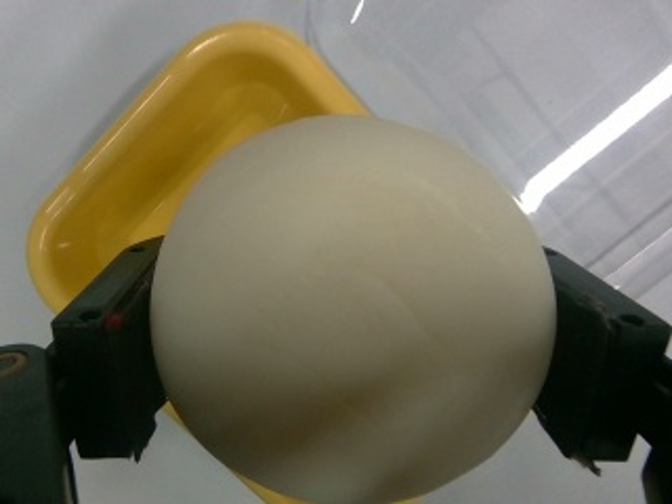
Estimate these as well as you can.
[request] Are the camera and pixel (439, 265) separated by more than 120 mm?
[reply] no
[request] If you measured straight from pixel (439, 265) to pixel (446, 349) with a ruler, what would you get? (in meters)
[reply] Estimated: 0.013 m.
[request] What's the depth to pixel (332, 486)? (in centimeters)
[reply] Roughly 7.6 cm.
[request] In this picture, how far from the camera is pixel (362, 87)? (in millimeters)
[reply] Maybe 141 mm.
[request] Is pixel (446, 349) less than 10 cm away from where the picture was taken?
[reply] yes
